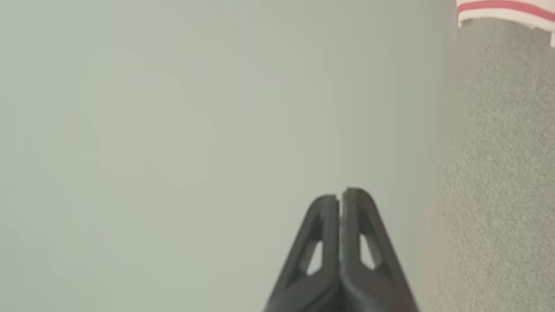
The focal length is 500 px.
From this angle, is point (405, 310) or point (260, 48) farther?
point (260, 48)

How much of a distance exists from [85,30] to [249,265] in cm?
49.8

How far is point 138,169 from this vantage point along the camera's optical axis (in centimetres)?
88.8

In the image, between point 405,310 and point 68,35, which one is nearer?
point 405,310

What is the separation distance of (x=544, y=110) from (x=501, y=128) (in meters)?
0.051

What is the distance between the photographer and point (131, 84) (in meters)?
0.819

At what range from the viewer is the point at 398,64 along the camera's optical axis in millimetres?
775

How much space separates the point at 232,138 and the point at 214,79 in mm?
104

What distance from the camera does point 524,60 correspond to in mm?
257

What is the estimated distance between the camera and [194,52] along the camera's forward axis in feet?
2.590

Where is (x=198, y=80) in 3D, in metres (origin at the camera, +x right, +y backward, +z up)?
(-0.122, -0.809, 0.119)

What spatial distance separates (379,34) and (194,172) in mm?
387

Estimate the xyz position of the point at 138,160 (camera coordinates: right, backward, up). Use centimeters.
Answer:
(-23.2, -88.0, -0.8)

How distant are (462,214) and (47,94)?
698 mm

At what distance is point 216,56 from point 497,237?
1.896 feet

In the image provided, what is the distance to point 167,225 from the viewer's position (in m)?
0.938

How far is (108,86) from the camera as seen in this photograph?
2.700 ft

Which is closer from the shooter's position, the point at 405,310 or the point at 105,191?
the point at 405,310

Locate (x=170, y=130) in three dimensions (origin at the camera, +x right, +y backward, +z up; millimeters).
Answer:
(-173, -850, 42)

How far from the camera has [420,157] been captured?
2.775 ft

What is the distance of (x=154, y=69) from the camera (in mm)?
806
